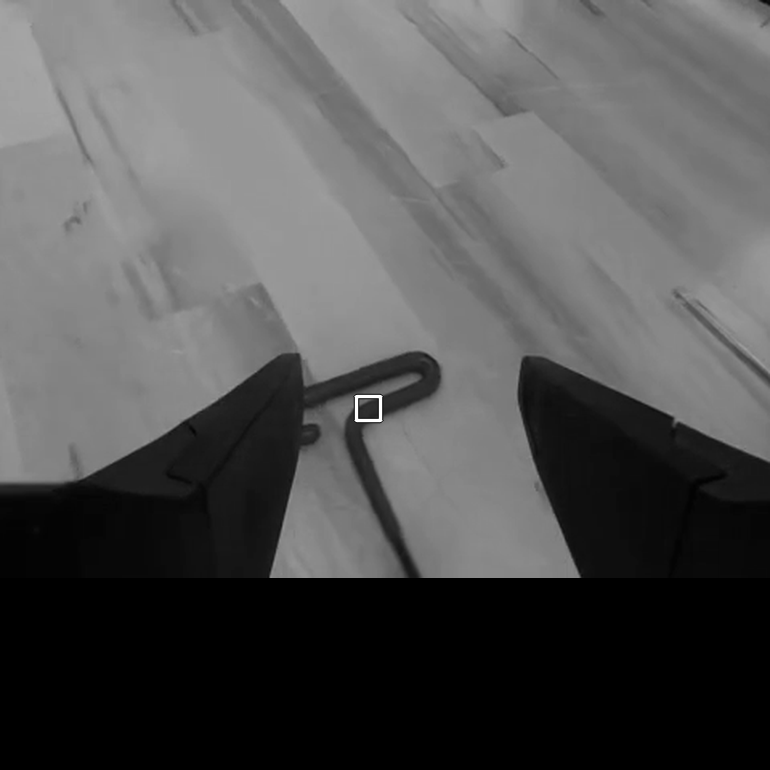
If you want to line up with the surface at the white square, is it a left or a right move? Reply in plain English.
Should be left.
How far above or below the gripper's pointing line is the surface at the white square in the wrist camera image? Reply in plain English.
Moving 0.041 metres down aligns it.
